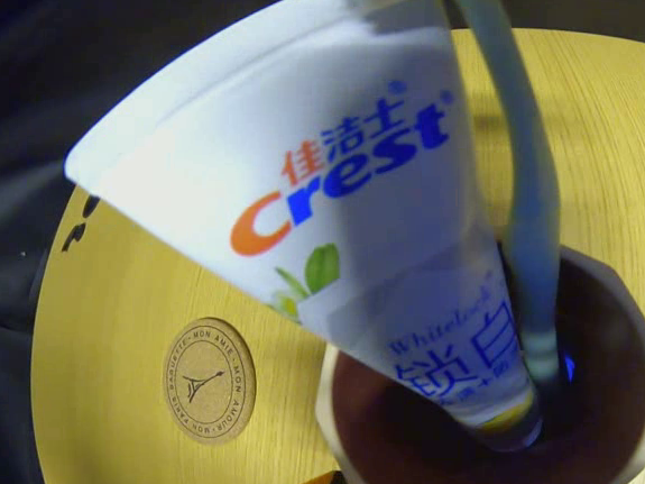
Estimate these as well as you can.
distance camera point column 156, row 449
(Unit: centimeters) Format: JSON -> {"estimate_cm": 22.8}
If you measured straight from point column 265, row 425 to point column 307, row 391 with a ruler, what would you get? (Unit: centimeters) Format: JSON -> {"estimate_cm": 4.0}
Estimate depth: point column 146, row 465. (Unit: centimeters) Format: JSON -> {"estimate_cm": 23.0}
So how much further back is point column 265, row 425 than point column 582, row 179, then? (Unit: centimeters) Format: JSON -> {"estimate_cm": 3.1}
